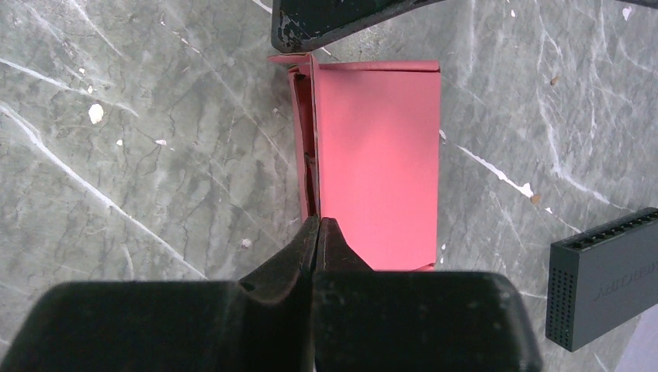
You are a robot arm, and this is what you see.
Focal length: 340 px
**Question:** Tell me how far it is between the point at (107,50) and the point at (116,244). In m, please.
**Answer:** 0.090m.

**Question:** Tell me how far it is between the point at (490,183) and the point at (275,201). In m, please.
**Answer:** 0.168m.

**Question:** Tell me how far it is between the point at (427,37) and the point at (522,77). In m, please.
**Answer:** 0.092m.

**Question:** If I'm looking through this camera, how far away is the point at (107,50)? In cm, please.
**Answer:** 14.8cm.

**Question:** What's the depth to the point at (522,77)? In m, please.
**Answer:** 0.252m.

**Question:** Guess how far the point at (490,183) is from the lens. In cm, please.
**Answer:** 25.9cm.

